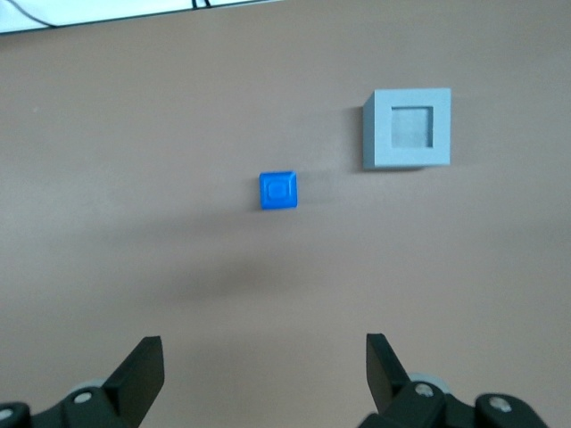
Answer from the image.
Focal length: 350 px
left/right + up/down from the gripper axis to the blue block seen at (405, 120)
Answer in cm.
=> Right 14.9 cm, then up 13.3 cm
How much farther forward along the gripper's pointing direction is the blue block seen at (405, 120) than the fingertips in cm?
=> 28.1 cm
